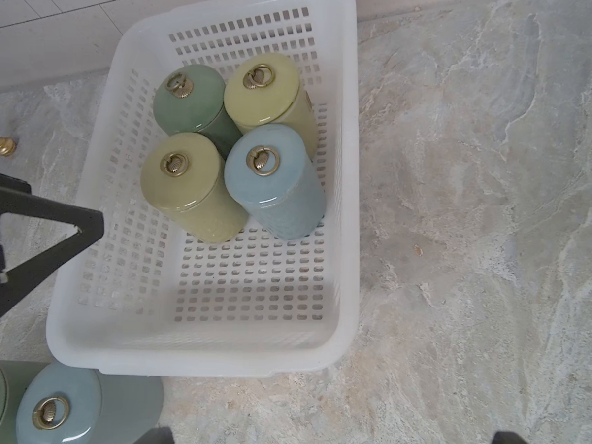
Query: After a left-right flip of the picture, where would the blue canister at (273, 183) sit relative to the yellow-green canister at (181, 172): right or left?
Result: left
Query: If this photo were cut into a left photo and a right photo, which one, right or left, would the yellow-green canister at (181, 172) mostly be missing from?
Result: right
Query: Swinging the camera right or left would put the white basket at (165, 304) farther from the centre of view. Which is it?
Result: right
